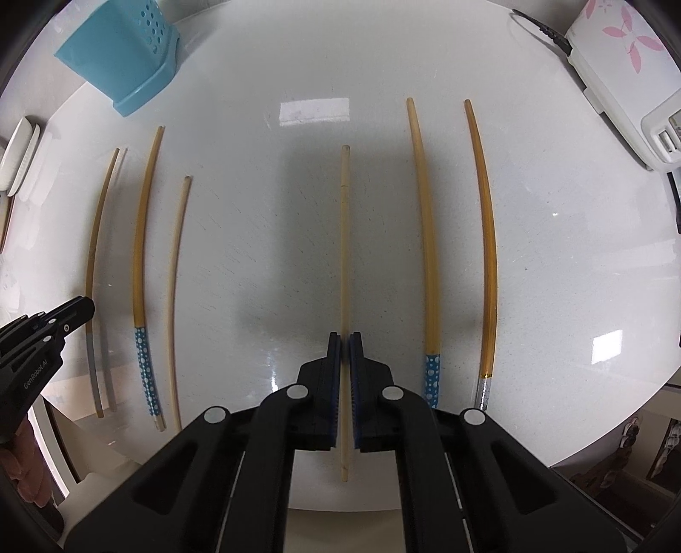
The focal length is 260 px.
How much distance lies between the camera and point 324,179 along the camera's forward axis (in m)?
0.14

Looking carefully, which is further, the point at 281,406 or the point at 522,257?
the point at 522,257

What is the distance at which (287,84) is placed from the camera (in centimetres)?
14.8

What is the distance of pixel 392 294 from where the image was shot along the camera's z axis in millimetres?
134

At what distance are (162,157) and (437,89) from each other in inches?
8.24

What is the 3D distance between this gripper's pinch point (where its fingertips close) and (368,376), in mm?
45

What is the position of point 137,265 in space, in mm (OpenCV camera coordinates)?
(-145, -9, 139)

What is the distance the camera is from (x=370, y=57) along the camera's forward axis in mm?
149

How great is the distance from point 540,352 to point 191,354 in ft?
0.71

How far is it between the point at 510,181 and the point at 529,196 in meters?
0.02

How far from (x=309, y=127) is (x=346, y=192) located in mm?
53

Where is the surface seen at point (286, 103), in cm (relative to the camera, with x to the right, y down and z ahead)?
(-4.1, -11.9, 14.6)

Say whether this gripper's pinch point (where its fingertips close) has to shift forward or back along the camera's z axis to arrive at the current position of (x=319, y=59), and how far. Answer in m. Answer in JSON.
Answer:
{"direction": "forward", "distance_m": 0.020}

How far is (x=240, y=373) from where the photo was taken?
0.13 metres

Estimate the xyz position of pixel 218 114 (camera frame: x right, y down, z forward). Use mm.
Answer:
(-94, -120, 148)

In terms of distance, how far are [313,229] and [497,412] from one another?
0.509 feet

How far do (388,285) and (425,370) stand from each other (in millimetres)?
50

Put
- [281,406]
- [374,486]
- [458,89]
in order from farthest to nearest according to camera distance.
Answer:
[458,89]
[374,486]
[281,406]

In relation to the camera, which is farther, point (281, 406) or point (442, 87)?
point (442, 87)

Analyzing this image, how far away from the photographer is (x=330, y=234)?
13.8 centimetres

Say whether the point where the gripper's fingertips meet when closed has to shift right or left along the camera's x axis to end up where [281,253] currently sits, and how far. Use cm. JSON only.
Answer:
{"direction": "left", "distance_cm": 3.6}

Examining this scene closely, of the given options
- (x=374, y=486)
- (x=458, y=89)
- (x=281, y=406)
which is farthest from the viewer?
(x=458, y=89)

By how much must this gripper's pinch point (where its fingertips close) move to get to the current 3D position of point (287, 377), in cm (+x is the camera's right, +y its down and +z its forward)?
(-3.3, 1.7, 0.3)

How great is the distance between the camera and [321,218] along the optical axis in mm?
138

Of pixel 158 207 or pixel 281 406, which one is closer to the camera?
pixel 281 406

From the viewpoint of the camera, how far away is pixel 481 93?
0.473 feet

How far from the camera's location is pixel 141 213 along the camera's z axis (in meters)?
0.14
